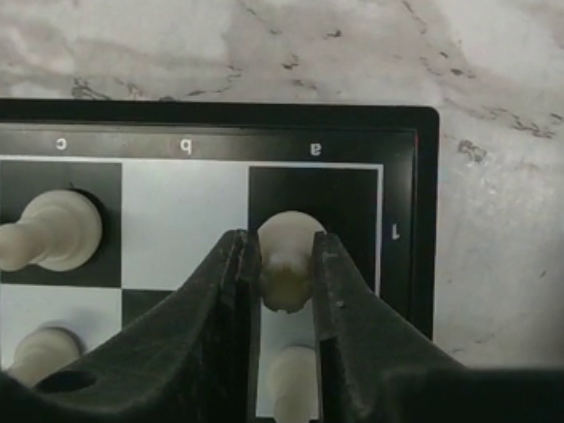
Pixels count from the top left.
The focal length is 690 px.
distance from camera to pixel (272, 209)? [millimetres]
172 mm
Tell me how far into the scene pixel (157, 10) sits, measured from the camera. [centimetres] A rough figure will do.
19 cm
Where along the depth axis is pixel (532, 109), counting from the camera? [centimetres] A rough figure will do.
18 cm
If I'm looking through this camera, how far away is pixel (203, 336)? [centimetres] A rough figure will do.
9 cm
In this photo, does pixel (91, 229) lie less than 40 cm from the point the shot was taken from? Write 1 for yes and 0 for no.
1
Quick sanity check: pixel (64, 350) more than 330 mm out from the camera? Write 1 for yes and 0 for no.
0
